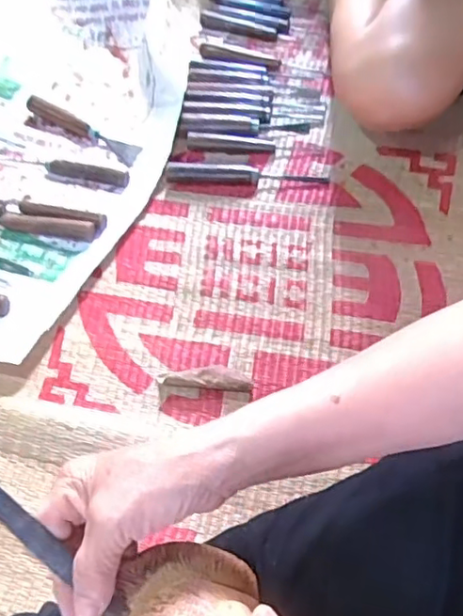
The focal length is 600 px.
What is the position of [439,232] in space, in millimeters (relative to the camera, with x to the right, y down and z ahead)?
(222, -78, 659)

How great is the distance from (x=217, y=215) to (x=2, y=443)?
1.110ft

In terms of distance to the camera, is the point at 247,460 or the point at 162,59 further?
the point at 162,59

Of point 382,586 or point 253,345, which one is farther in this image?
point 253,345

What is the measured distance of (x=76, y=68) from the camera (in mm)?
818

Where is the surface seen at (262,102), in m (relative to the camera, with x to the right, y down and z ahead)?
(0.037, -0.248, 0.770)

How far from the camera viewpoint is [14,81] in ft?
2.661

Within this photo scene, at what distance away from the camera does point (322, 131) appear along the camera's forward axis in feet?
2.466

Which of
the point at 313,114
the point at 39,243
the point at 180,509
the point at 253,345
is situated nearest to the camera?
the point at 180,509

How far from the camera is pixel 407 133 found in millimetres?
714

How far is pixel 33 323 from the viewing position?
2.074ft

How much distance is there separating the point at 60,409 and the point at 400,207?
429mm

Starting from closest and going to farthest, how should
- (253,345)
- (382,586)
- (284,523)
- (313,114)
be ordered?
(382,586) < (284,523) < (253,345) < (313,114)

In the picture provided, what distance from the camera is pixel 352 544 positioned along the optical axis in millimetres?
371

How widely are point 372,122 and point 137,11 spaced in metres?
0.370

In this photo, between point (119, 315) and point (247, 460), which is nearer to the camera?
point (247, 460)

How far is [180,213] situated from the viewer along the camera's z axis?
27.67 inches

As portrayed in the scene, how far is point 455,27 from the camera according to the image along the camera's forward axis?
2.100 feet

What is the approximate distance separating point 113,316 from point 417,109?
1.286 ft

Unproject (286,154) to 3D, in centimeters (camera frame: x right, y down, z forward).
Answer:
(6.5, -17.8, 73.7)

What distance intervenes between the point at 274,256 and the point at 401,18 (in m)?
0.265

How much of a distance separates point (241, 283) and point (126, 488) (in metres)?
0.373

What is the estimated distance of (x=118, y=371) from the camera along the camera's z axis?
23.64 inches
